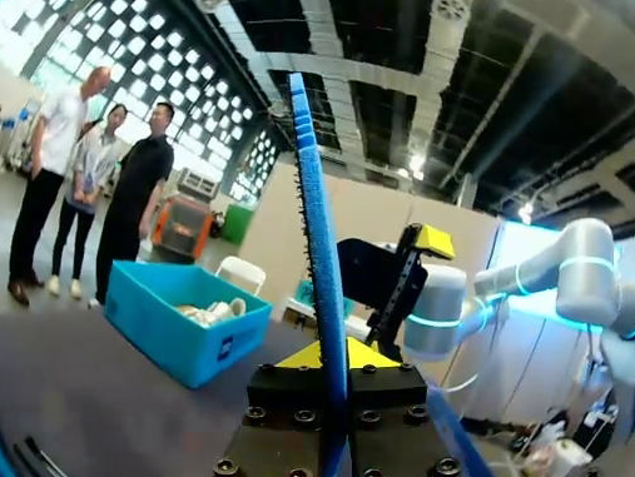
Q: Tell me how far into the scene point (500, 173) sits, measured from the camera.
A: roughly 5.79 m
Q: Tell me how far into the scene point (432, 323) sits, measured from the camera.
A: roughly 0.39 m
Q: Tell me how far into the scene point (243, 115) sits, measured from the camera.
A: roughly 7.30 m
